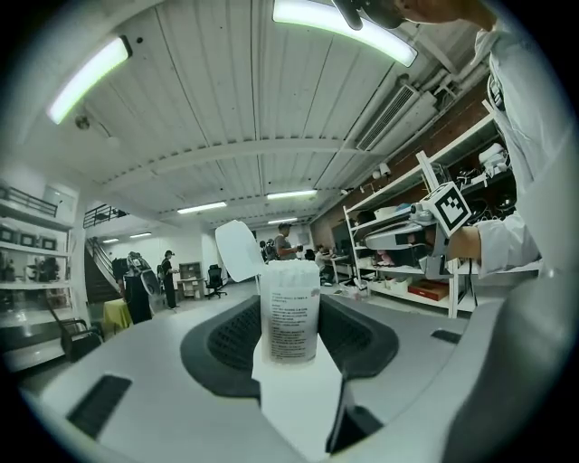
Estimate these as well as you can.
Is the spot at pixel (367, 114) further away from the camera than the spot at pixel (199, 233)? no
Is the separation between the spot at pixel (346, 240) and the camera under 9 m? yes
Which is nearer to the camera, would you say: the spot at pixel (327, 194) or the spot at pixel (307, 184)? the spot at pixel (307, 184)
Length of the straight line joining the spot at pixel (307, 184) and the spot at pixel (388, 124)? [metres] 2.55 m
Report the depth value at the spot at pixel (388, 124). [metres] 1.48 m
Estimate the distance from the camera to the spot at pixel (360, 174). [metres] 3.42 m
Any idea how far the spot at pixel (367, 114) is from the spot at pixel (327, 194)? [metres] 3.10 m
